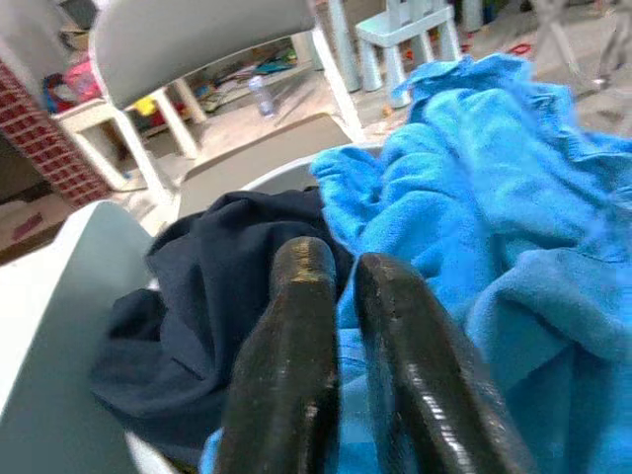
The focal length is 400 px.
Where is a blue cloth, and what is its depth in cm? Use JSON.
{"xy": [506, 201], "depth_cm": 16.3}
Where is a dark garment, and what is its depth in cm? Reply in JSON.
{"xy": [161, 372], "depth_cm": 21.8}
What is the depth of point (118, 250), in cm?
36.8
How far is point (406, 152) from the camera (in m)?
0.205
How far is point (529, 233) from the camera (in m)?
0.156
